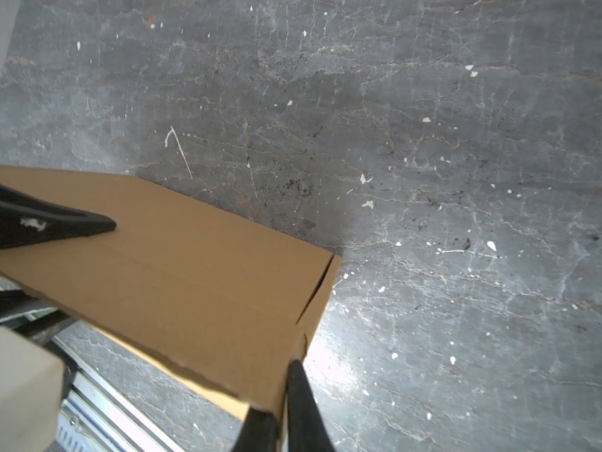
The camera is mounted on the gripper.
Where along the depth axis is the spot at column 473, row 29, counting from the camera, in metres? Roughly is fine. 0.24 metres
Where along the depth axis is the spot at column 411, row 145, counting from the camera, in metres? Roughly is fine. 0.25 metres
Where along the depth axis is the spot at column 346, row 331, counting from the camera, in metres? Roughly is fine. 0.27 metres
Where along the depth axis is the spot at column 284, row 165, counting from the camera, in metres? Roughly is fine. 0.28 metres
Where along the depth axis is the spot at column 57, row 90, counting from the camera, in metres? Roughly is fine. 0.35 metres
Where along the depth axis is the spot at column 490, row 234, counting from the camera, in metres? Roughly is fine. 0.24 metres
